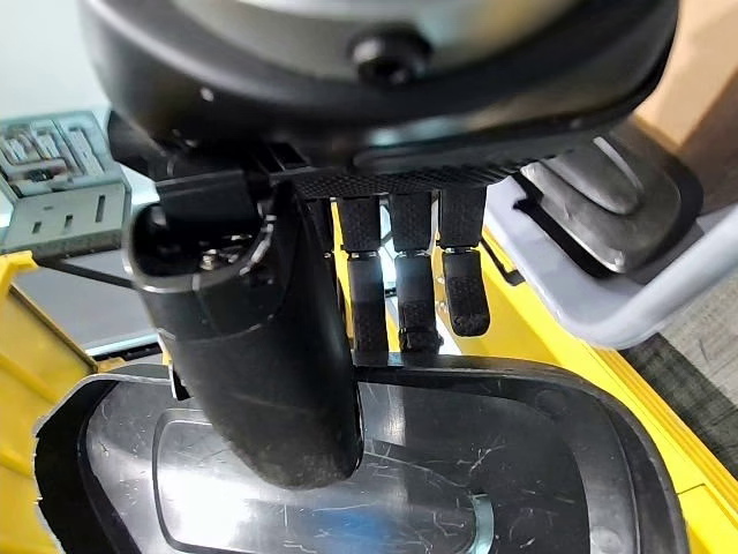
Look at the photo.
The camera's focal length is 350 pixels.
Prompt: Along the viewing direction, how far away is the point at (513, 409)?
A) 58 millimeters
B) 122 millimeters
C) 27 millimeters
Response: B)

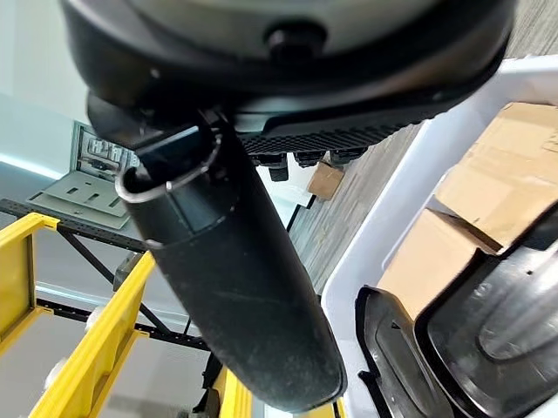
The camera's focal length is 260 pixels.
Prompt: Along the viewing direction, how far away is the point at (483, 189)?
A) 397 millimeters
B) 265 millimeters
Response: A)

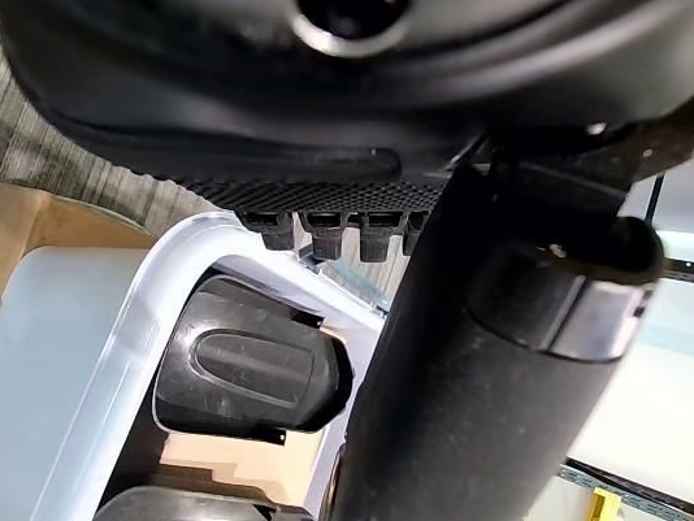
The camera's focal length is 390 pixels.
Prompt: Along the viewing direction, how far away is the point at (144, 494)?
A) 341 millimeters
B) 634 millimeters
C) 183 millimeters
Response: A)

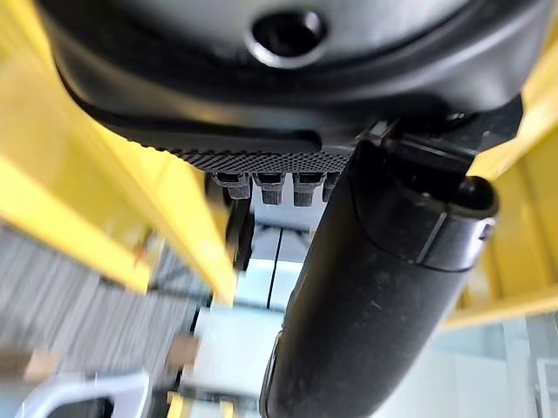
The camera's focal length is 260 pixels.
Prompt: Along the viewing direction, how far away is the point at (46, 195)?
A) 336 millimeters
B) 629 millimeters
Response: B)

